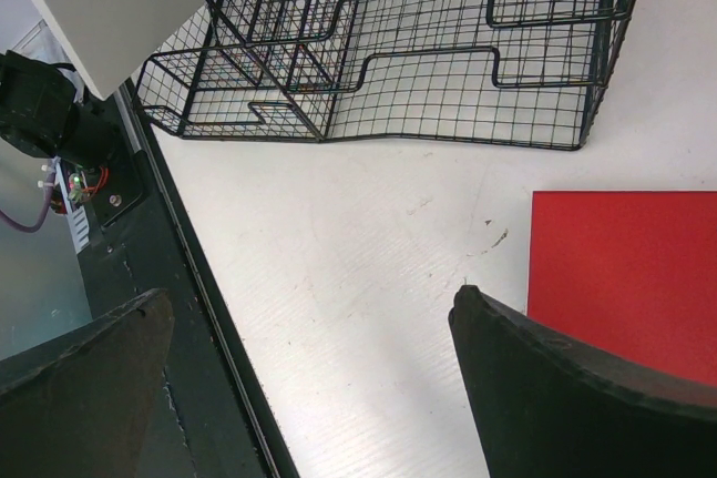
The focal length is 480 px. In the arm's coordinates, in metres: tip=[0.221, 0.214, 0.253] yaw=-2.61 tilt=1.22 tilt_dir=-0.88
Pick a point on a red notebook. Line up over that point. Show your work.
Red notebook: pixel (658, 264)
Where the gripper would land: (445, 353)
Error right in the image ~ 0.142 m
Error up in the image ~ 0.049 m
Image right, in the arm's axes = (cos(yaw), sin(yaw)) = (cos(-2.61), sin(-2.61)) = (-0.862, -0.507)
Image up, in the arm's axes = (-sin(yaw), cos(yaw)) = (0.507, -0.862)
Move = error right * image right + error up * image up = 0.142 * (-0.862, -0.507) + 0.049 * (0.507, -0.862) = (-0.098, -0.114) m
New position = tip + move = (0.221, 0.214) + (-0.098, -0.114) = (0.123, 0.100) m
Distance to move = sqrt((-0.098)**2 + (-0.114)**2) = 0.150 m
Lined up already (within 0.02 m)? 0.150 >= 0.02, so no
